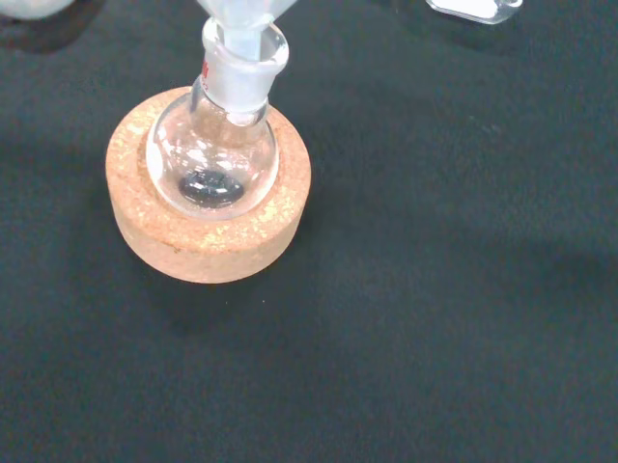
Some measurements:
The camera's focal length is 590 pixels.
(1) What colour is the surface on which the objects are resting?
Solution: Black or very dark grey
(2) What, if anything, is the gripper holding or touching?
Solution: No gripper can be clearly seen in the photo, so it is not possible to tell.
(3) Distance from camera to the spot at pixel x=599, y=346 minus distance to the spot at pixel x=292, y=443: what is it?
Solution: The spot at pixel x=599, y=346 is farther by 4.3 cm.
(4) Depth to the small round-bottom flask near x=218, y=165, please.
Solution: Approximately 21.3 cm.
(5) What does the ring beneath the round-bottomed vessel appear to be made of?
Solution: Cork
